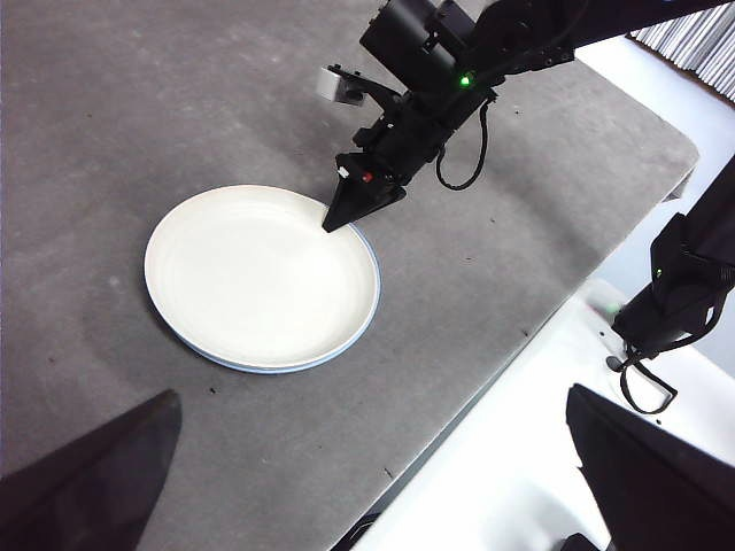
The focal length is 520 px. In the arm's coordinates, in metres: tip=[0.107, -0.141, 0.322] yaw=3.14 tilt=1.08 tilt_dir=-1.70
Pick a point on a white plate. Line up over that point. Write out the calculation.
White plate: at (269, 293)
Spot straight below the gripper: below the image
Offset right in the image ≈ -0.038 m
Offset up in the image ≈ 0.252 m
Image right, in the arm's axes = (cos(yaw), sin(yaw)) = (cos(3.14), sin(3.14)) = (-1.000, 0.002)
Image up, in the arm's axes = (-sin(yaw), cos(yaw)) = (-0.002, -1.000)
Move = offset right × image right + offset up × image up = -0.038 × (-1.000, 0.002) + 0.252 × (-0.002, -1.000) = (0.037, -0.252) m
Target = tip + move = (0.107, -0.141) + (0.037, -0.252) = (0.144, -0.393) m
Distance to move = √(0.037² + (-0.252)²) = 0.255 m
Lined up to begin with (within 0.02 m)? 0.255 ≥ 0.02, so no
